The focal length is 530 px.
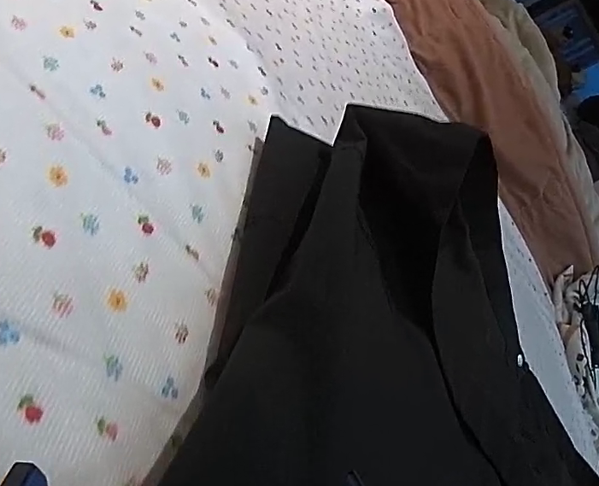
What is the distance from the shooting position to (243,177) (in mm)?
243

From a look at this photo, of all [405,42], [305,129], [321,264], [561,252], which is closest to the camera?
[321,264]

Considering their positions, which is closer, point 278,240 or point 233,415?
point 233,415

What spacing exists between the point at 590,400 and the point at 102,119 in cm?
98.3

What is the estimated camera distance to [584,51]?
2.064 meters

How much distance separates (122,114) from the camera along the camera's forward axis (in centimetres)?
19.4

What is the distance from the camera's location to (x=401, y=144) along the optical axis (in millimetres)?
265

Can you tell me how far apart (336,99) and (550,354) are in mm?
564

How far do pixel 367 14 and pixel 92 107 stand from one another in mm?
591

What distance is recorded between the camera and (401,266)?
267 millimetres

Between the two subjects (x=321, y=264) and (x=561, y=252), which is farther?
(x=561, y=252)

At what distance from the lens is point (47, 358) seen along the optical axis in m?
0.122

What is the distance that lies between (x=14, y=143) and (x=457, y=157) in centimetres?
20.0

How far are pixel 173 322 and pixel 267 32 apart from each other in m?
0.283

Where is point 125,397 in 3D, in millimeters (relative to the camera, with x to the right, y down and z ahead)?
(-49, 43, 137)

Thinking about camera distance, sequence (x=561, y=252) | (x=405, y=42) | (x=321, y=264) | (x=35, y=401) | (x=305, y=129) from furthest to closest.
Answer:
(x=561, y=252) → (x=405, y=42) → (x=305, y=129) → (x=321, y=264) → (x=35, y=401)

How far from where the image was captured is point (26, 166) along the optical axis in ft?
0.476

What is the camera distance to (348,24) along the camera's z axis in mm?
617

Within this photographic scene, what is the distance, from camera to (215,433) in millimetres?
140

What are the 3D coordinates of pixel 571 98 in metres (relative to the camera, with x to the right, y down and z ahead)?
(1.253, -0.691, 2.108)

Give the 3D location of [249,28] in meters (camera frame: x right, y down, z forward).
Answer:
(-0.029, -0.151, 0.347)

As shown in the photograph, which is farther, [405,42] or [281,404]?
[405,42]

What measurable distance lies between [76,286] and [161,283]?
3.5 centimetres
